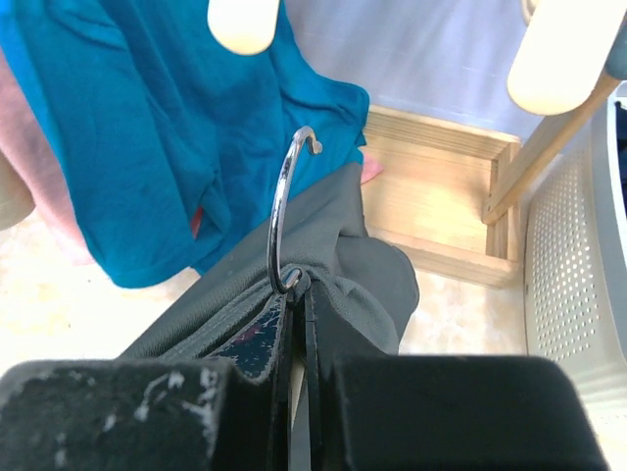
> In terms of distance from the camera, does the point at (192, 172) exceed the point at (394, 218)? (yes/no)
no
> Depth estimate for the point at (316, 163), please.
Approximately 53.7 cm.
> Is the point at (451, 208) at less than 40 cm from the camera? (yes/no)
no
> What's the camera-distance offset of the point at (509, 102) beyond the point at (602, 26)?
The point at (509, 102) sits 52.7 cm further back.
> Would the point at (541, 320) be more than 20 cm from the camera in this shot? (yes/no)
yes
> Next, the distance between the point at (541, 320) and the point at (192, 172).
Roughly 41.2 cm in a straight line.
